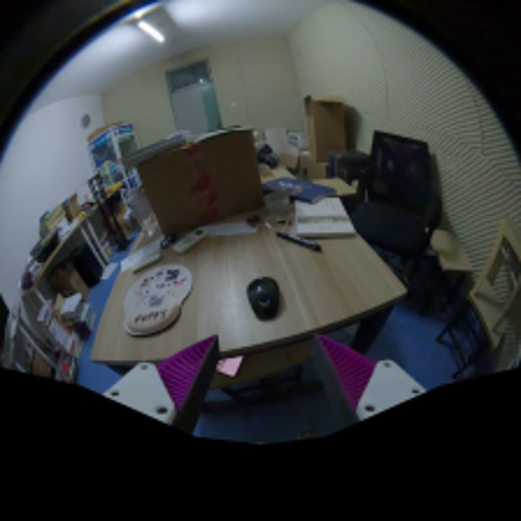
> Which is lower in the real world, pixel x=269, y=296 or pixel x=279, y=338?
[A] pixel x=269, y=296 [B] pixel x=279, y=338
[B]
